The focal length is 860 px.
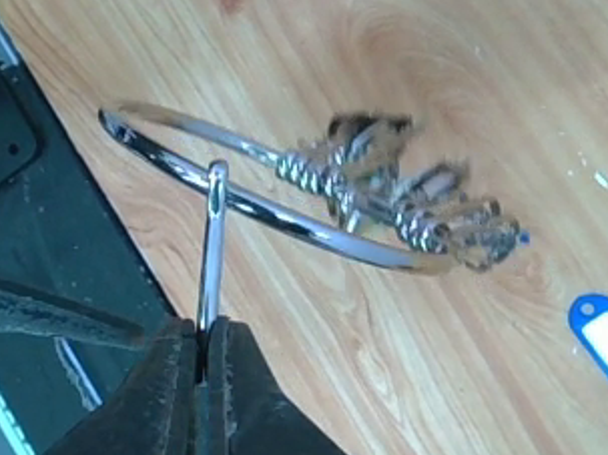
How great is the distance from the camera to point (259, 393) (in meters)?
0.102

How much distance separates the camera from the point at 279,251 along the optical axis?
17.42 inches

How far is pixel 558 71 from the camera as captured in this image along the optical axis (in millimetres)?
405

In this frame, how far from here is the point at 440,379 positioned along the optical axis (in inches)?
16.90

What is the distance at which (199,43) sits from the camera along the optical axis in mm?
443

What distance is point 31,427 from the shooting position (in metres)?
0.476

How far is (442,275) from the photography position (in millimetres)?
424

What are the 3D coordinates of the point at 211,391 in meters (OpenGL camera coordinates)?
(-0.012, -0.020, -0.104)

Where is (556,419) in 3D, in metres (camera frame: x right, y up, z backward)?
(0.116, -0.090, -0.419)

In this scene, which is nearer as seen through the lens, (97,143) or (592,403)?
(592,403)

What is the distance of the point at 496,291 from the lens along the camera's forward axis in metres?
0.419

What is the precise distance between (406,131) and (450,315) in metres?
0.091

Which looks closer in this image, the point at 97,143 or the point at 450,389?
the point at 450,389

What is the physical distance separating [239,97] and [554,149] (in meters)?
0.153

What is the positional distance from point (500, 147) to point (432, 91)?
41 millimetres

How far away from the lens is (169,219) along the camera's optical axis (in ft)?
1.490

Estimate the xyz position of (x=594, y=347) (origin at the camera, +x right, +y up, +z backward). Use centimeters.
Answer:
(13.0, -5.5, -41.0)

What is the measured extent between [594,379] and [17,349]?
302mm

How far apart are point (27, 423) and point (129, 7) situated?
24.0cm

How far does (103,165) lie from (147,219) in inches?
1.53
